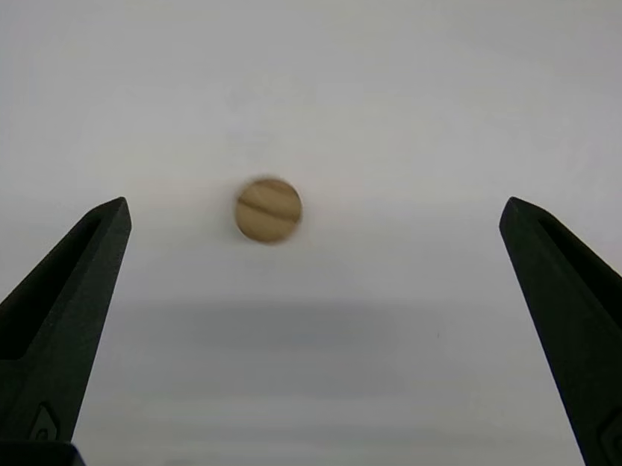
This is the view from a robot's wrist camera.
Operator: If I'm looking through this camera, how far away is the spot at [578, 56]?
A. 11 inches
B. 18 inches
Robot: A.
Operator: What's the z-distance of the spot at [306, 302] from the camera?
A. 4 inches
B. 17 inches
C. 10 inches
D. 6 inches
Robot: C.
Operator: Roughly how far is the spot at [439, 253] from the spot at [80, 183] in the actual scene?
A. 4 inches
B. 14 inches
C. 8 inches
D. 2 inches
Robot: C.
Operator: how far is the spot at [36, 232] from the spot at [306, 302] in real life
A. 4 inches
B. 6 inches
Robot: B.
Operator: Distance of the spot at [80, 183] from the lens?
A. 16 inches
B. 10 inches
Robot: B.
Operator: Estimate the camera's range to the spot at [410, 218].
A. 23 inches
B. 10 inches
C. 15 inches
Robot: B.
Operator: how far away is the spot at [236, 279] from the spot at [578, 56]
A. 18 inches
B. 9 inches
Robot: B.
Operator: What's the distance from my viewpoint to the spot at [36, 232]?
A. 15 inches
B. 10 inches
Robot: B.
